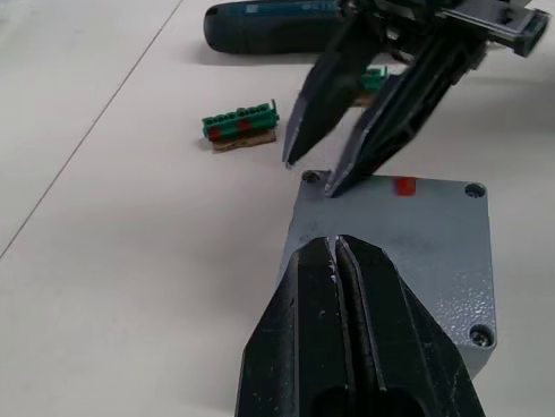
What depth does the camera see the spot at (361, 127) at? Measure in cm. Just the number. 17.4
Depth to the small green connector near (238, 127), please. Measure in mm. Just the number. 289
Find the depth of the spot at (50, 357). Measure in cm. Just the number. 22.0
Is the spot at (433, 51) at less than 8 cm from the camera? no
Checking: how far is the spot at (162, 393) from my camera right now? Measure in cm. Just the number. 20.1
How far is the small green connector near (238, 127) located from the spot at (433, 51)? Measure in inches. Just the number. 5.9
